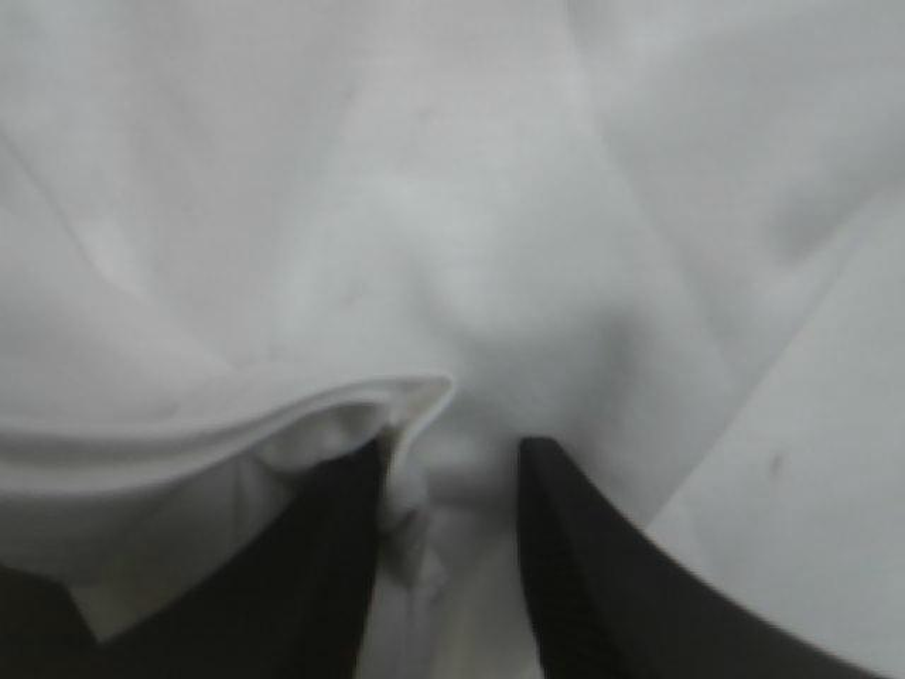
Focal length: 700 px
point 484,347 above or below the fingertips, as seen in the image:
above
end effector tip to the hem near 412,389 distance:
0.020 metres
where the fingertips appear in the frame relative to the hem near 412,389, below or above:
below
